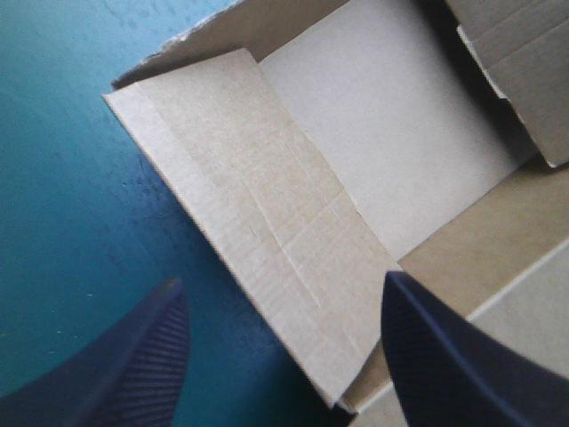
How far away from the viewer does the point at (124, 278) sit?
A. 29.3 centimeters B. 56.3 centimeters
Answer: A.
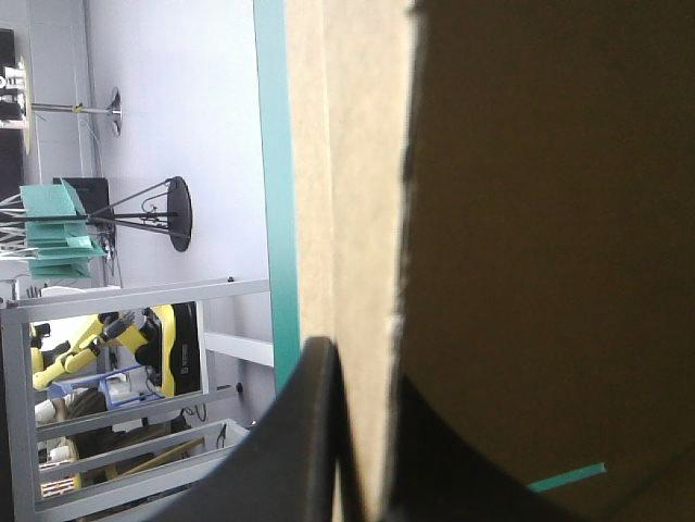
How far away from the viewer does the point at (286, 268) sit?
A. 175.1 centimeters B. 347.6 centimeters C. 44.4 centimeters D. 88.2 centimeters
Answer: C.
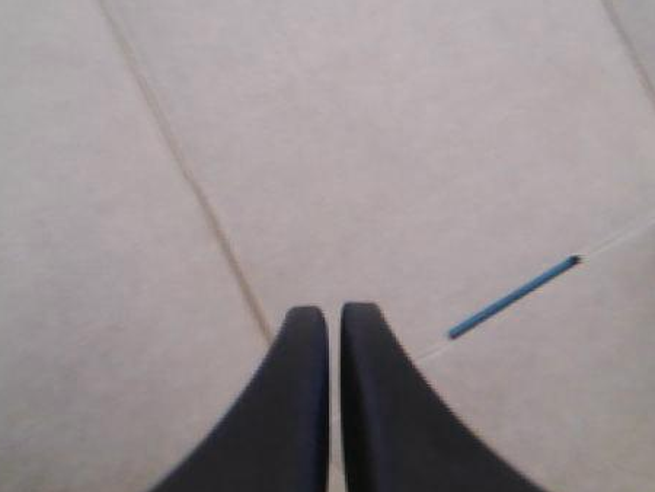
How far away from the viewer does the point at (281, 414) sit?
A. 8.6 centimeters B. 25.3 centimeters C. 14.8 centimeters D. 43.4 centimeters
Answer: A.
